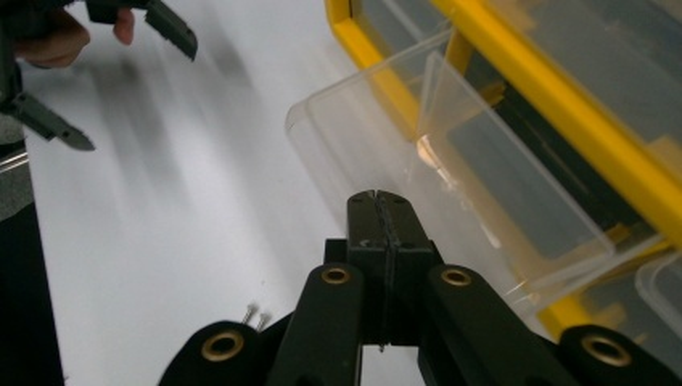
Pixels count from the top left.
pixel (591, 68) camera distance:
11.8 cm
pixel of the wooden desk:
not in frame
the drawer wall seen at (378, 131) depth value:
26.9 cm
